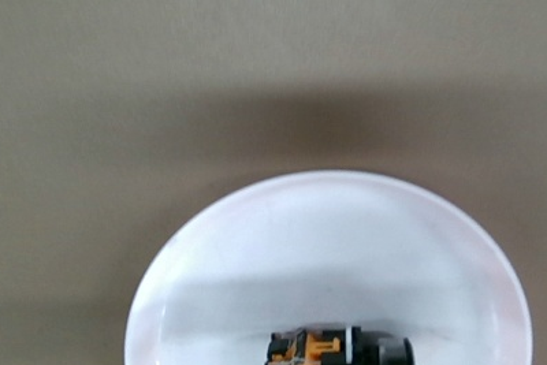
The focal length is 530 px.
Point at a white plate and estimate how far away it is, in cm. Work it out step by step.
Location: (368, 252)
Endpoints: (125, 348), (531, 348)
Apparent size = 531 - 125 = 406 px
Real size ≈ 18.3 cm
Distance from the camera = focal length × real size / apparent size = 530 × 18.3 / 406 = 23.9 cm
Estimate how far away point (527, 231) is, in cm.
24.5
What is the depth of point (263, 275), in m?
0.246
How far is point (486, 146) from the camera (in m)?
0.233
